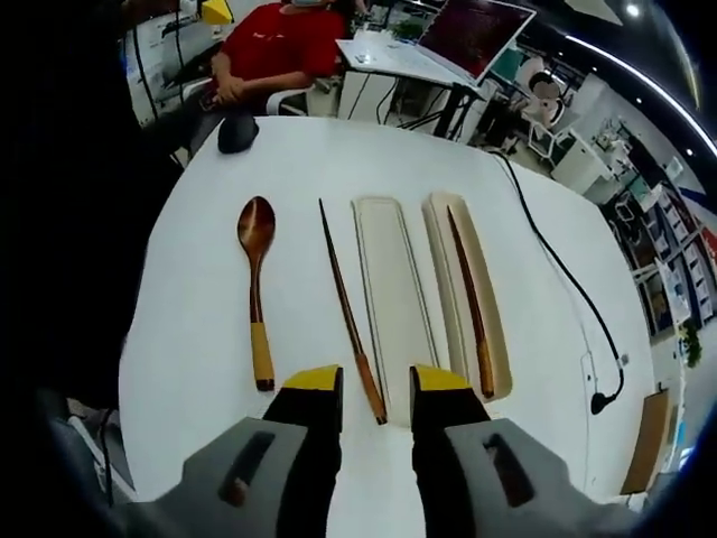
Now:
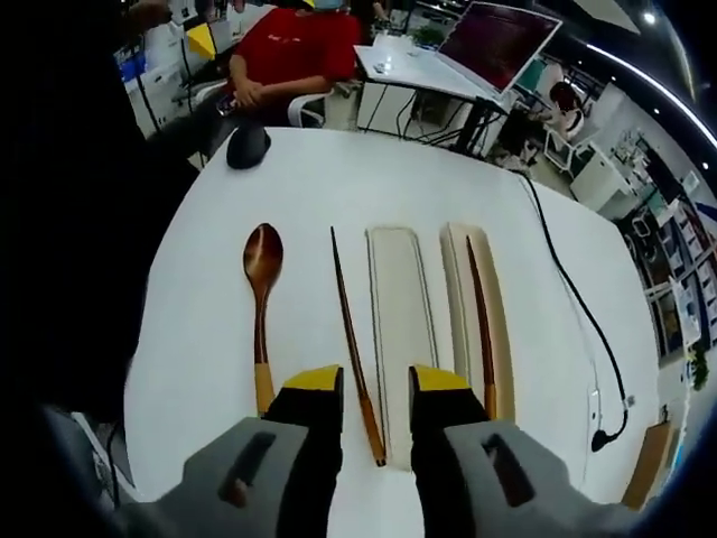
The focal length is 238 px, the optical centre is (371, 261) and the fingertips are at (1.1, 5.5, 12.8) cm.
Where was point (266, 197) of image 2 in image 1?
[256, 178]
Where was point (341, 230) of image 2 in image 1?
[328, 202]
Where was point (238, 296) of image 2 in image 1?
[232, 269]
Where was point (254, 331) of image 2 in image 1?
[250, 295]
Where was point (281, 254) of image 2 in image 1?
[274, 223]
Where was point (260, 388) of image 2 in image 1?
[256, 348]
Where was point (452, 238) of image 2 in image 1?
[433, 208]
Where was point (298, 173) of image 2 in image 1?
[286, 155]
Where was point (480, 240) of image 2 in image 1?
[460, 209]
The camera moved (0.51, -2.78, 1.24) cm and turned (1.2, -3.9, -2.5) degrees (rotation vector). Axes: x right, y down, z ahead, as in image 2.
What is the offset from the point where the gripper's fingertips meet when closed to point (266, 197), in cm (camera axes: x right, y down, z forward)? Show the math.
Match in image 1: (256, 178)
Lens distortion: too large to triangulate
Estimated depth ≈ 25.7 cm
Right of the camera ≈ -12.6 cm
Down from the camera ≈ -7.6 cm
From the fingertips = (right, down, depth) - fingertips = (-12.6, -7.6, 25.7) - (1.1, 5.5, 12.8) = (-13.7, -13.1, 12.9) cm
Between the fingers? no
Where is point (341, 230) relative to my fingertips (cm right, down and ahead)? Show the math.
Match in image 1: (328, 202)
Lens distortion: small
Without the rotation = (328, 202) rotated by (-1.2, 3.9, 2.5) degrees = (347, 206)
Shift in y = 206 - 230 = -24 px
Pixels from centre = 206 - 261 = -55 px
Depth = (focal length * move down - pixels from centre * move ahead) / shift = (238 * (-2.78) - (-55) * 1.24) / (-24) = (-661.64 - (-68.2)) / (-24) = -593.44 / (-24) = 24.7 cm
Right of the camera = (x - centre x) * depth / focal length = (341 - 371) * 24.7 / 238 = -3.1 cm
Down from the camera = (y - centre y) * depth / focal length = (230 - 261) * 24.7 / 238 = -3.2 cm
From the fingertips = (right, down, depth) - fingertips = (-3.1, -3.2, 24.7) - (1.1, 5.5, 12.8) = (-4.2, -8.7, 11.9) cm
Between the fingers? no
